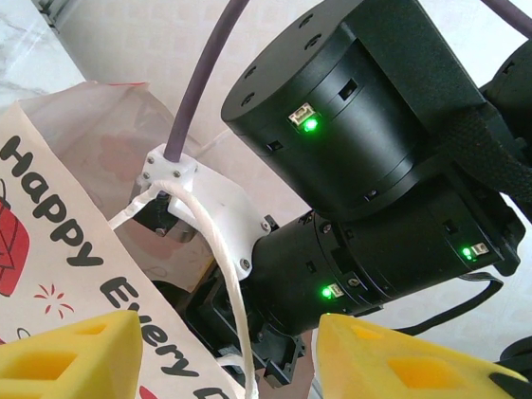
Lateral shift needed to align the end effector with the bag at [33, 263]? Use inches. Left by 3.9 in.
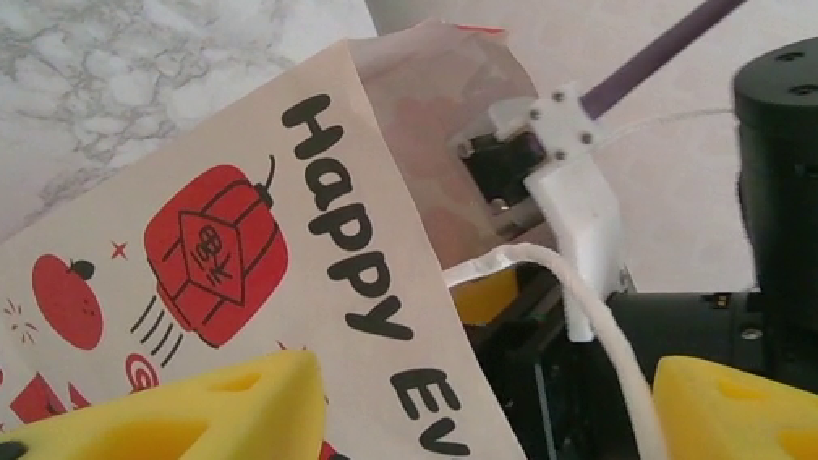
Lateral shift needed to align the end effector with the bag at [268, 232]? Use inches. Left by 2.5 in.
